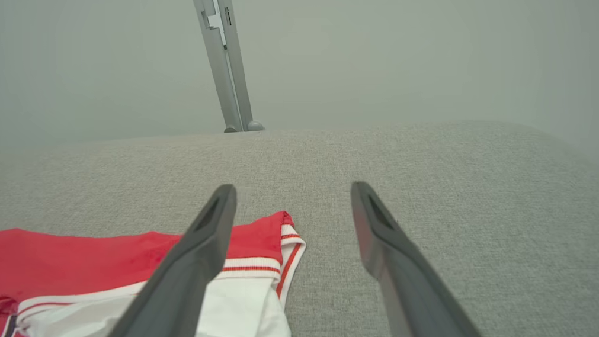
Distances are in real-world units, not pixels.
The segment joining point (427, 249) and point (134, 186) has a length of 0.288 m.
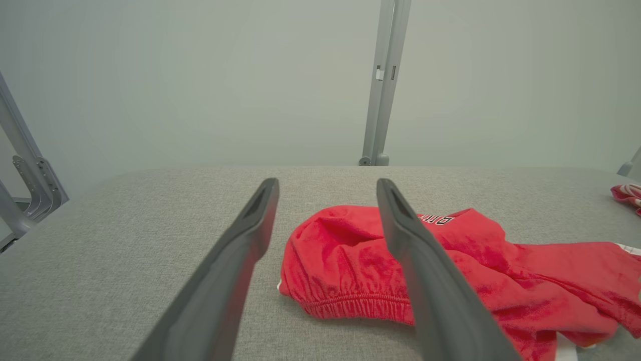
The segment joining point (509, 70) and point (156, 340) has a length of 0.889 m.
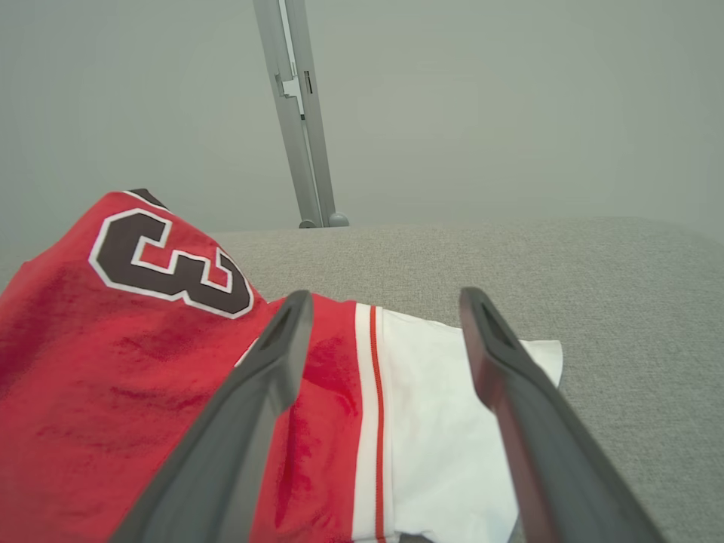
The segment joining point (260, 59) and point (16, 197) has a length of 0.639 m.
